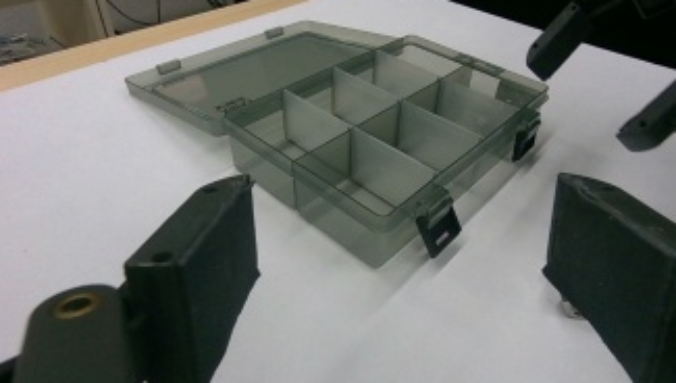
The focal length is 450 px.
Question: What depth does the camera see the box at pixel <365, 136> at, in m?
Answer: Roughly 0.269 m.

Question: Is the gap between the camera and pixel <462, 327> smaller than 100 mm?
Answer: No.

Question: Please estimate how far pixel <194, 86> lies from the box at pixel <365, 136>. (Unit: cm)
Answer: Roughly 22.4 cm.

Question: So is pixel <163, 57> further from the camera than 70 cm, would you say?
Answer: No.

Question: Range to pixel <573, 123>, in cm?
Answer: Roughly 33.9 cm.

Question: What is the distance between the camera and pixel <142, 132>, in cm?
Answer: Roughly 37.1 cm.

